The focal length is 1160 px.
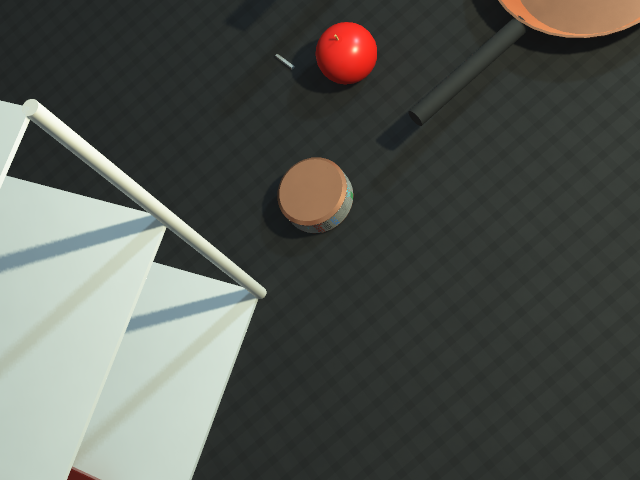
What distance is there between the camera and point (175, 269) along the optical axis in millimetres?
1396

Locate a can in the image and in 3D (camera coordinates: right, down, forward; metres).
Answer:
(315, 195), at (-0.005, -0.051, 1.337)

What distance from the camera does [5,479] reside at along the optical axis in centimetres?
108.9

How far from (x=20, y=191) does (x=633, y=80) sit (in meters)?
0.681

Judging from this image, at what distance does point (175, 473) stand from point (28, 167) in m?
0.473

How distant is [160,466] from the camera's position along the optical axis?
51.85 inches

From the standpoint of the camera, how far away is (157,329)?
137.7 cm

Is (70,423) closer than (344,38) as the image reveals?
Yes

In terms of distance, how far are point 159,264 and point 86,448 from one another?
0.234m

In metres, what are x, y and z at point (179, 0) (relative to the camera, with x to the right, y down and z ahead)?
(-0.186, -0.318, 1.537)

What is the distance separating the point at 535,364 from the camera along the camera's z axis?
122.7 cm

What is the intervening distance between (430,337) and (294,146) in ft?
0.984

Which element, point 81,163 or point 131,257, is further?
point 81,163

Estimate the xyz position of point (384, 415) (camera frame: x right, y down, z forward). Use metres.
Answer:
(0.070, 0.191, 1.260)

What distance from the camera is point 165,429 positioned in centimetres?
133.0

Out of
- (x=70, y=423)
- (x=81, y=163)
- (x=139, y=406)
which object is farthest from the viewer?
(x=81, y=163)

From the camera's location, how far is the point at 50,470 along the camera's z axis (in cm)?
107.7

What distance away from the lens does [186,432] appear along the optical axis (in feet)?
4.334
